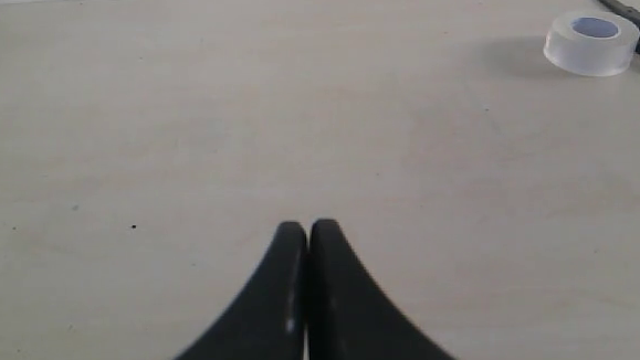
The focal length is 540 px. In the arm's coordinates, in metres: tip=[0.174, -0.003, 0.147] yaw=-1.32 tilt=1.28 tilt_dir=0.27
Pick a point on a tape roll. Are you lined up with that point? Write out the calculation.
Tape roll: pixel (589, 42)
Spot straight below the gripper: below the picture
Offset right in the picture ≈ 0.236 m
Offset up in the picture ≈ 0.336 m
Picture right, in the arm's axes = (cos(yaw), sin(yaw)) = (cos(-1.32), sin(-1.32)) = (0.248, -0.969)
Picture up, in the arm's axes = (-sin(yaw), cos(yaw)) = (0.969, 0.248)
Move = offset right · picture right + offset up · picture up = 0.236 · (0.248, -0.969) + 0.336 · (0.969, 0.248) = (0.384, -0.145) m
New position = tip + move = (0.174, -0.003) + (0.384, -0.145) = (0.558, -0.148) m
Length of the move = √(0.384² + (-0.145)²) = 0.410 m
Lined up (within 0.02 m)? 0.410 ≥ 0.02, so no
